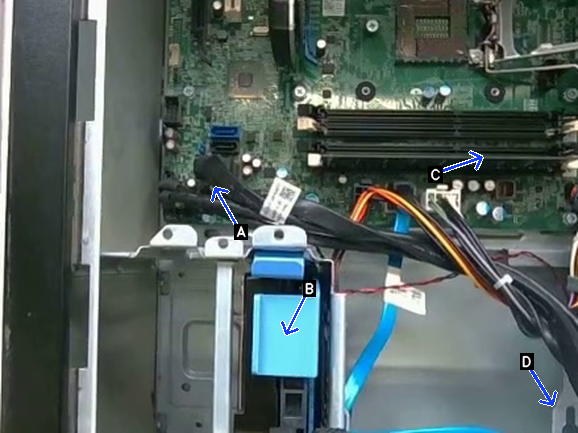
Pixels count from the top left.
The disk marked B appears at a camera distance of 164 millimetres.
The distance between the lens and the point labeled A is 265 millimetres.
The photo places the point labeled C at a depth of 282 millimetres.
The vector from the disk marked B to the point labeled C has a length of 171 millimetres.
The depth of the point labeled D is 313 millimetres.
